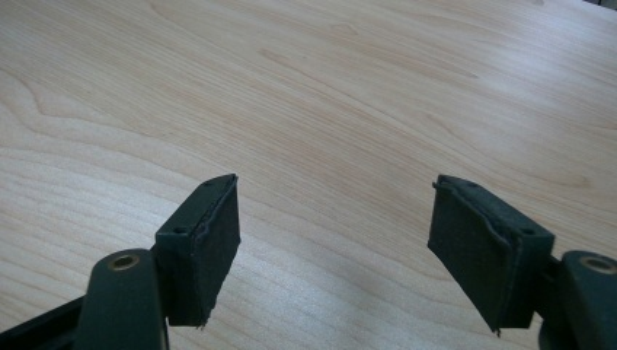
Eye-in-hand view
**Question:** What's the distance from my viewpoint to point [408, 139]?
**Answer:** Roughly 18.5cm from the viewpoint.

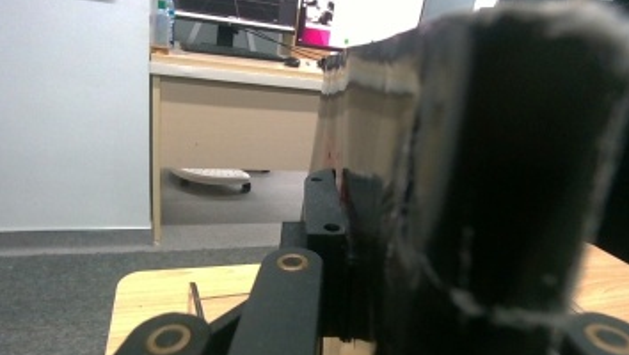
**Question:** What's the distance from my viewpoint to point [20, 153]?
**Answer:** Roughly 129.7cm from the viewpoint.

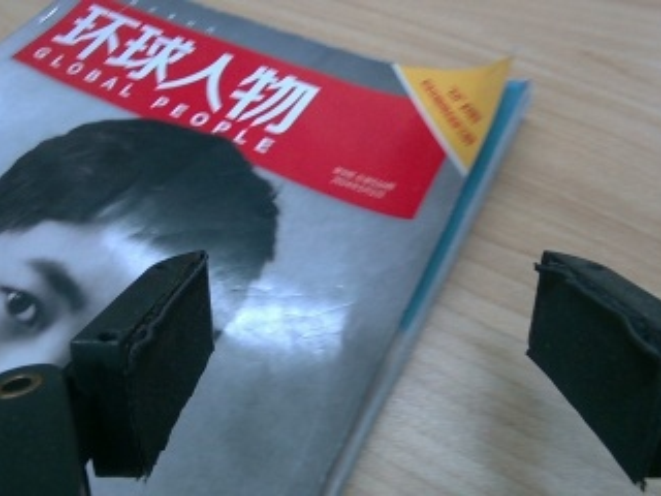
**Question:** What's the distance from my viewpoint to point [587, 213]?
**Answer:** Roughly 14.2cm from the viewpoint.

